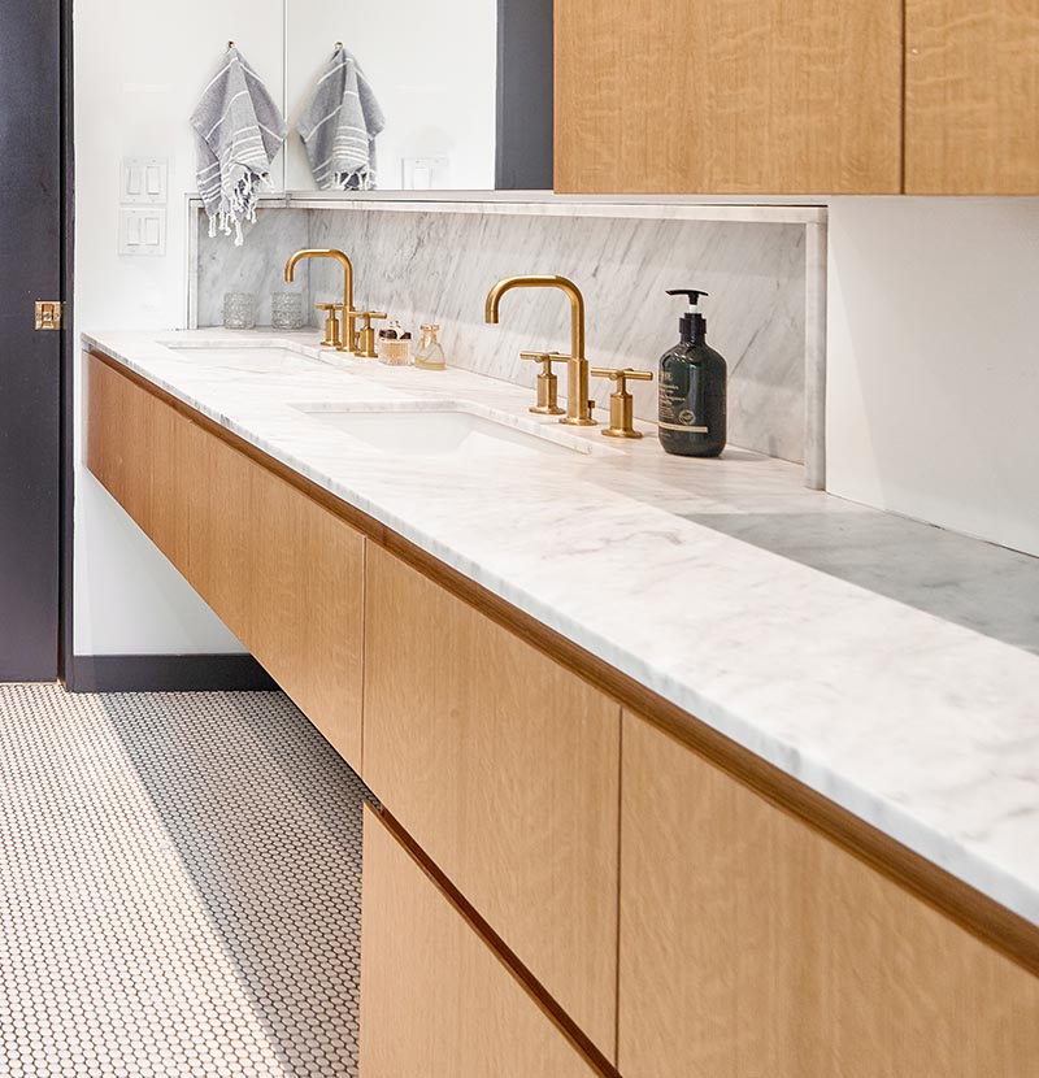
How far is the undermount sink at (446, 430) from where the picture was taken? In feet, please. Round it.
Approx. 11 ft
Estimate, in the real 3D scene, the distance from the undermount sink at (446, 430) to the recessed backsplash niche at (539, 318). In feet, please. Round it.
Approx. 1 ft
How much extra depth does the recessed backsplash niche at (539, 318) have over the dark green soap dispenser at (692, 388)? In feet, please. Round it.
Approx. 2 ft
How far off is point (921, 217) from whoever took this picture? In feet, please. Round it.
Approx. 8 ft
